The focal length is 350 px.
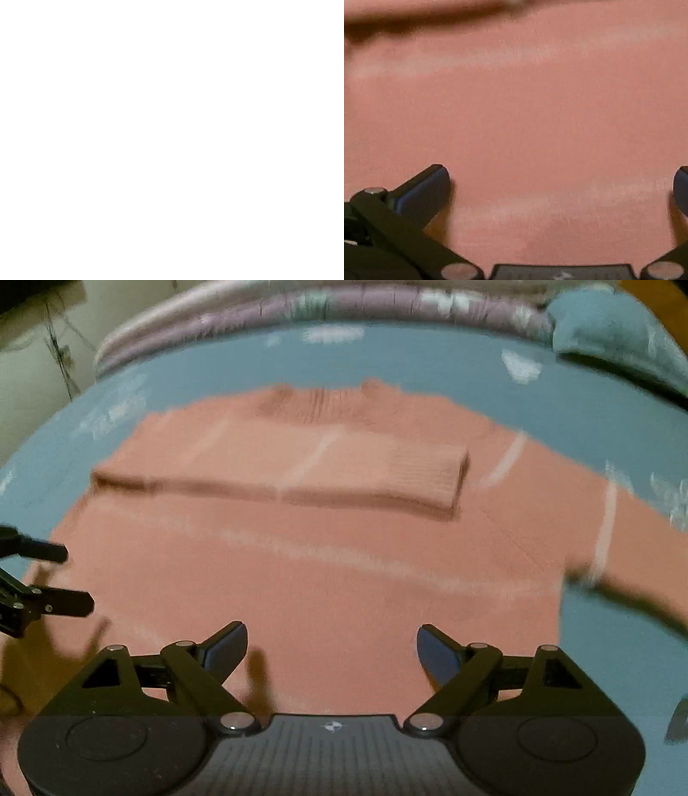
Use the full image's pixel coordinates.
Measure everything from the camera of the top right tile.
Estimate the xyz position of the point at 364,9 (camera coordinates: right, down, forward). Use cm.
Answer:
(-9.0, -7.1, 17.9)

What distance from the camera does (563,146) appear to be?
0.544ft

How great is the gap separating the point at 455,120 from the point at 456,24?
0.208 ft

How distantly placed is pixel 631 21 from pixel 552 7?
49 millimetres

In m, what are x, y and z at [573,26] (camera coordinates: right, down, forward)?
(0.033, -0.066, 0.195)

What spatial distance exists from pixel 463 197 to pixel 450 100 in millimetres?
51

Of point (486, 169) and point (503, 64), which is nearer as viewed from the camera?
point (486, 169)

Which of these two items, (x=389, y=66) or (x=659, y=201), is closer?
(x=659, y=201)

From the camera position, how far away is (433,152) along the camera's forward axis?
165 millimetres

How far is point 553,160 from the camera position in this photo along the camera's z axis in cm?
16.3

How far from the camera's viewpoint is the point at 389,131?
0.17m

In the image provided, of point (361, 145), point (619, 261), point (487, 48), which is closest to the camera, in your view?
point (619, 261)

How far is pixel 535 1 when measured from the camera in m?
0.20

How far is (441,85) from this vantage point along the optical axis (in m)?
0.18

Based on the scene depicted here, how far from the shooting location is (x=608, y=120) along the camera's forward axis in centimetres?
17.1

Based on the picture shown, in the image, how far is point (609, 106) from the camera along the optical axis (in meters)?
0.17

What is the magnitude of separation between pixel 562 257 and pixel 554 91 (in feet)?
0.27

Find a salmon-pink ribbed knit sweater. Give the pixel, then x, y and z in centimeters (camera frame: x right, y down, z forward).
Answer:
[566,70], at (2.7, -3.7, 18.3)
